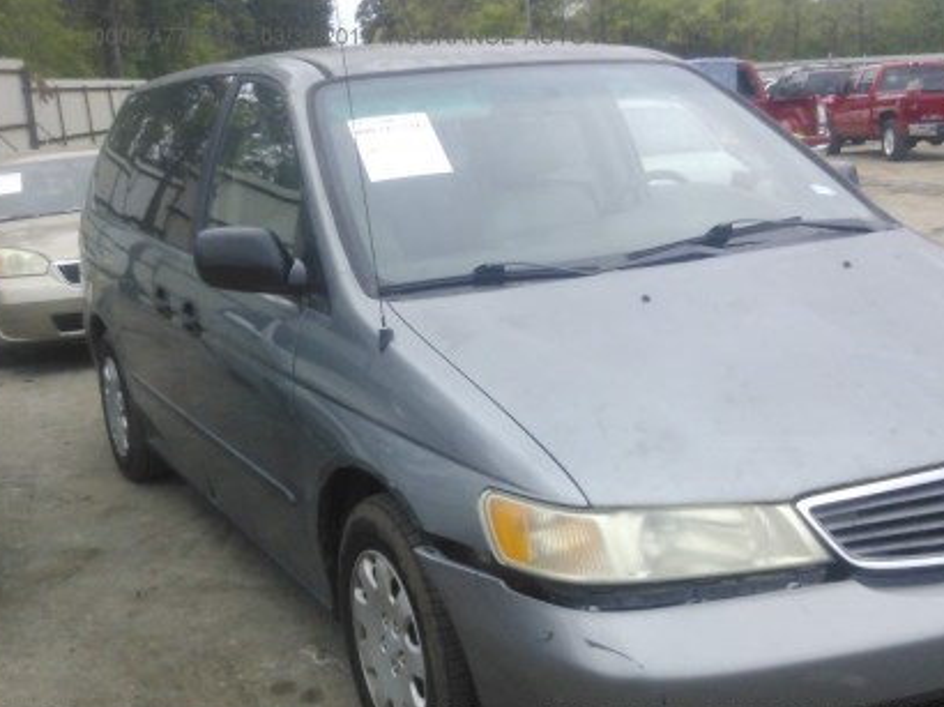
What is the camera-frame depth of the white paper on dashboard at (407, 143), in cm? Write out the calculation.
Edges: (348, 122), (453, 170)
Physical size across the line of sight ≈ 32.2 cm
Size in pixels = √((453 - 348)² + (170 - 122)²) = 115 px
Focal length ≈ 1240 px
Depth = focal length · physical size / size in pixels = 1240 · 32.2 / 115 = 347.2 cm
